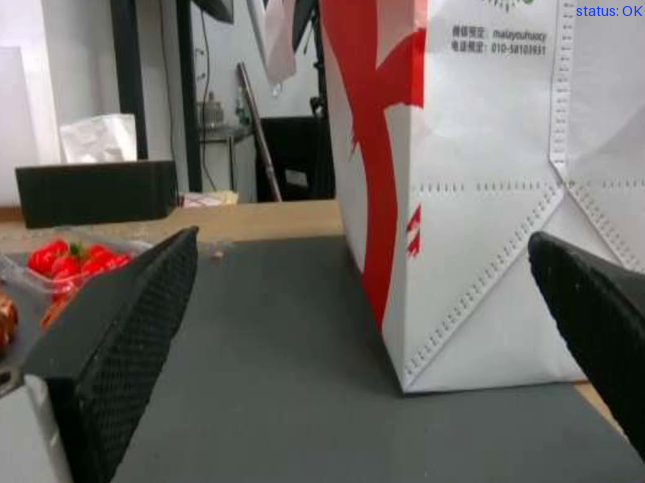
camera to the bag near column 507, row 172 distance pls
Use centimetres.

The bag near column 507, row 172 has a depth from the camera of 21.8 cm.

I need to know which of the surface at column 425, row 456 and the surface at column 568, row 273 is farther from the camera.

Measured from the camera, the farther of the surface at column 425, row 456 and the surface at column 568, row 273 is the surface at column 425, row 456.

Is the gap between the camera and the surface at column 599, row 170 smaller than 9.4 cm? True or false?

false

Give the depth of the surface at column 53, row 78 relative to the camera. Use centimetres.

The surface at column 53, row 78 sits 74.2 cm from the camera.

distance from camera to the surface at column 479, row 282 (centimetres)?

The depth at the surface at column 479, row 282 is 22.7 cm.

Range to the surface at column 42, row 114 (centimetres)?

The depth at the surface at column 42, row 114 is 72.3 cm.

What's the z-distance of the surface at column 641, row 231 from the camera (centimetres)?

The range from the camera to the surface at column 641, row 231 is 22.2 cm.

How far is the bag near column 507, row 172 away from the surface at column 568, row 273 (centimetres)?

The Euclidean distance from the bag near column 507, row 172 to the surface at column 568, row 273 measures 12.5 cm.

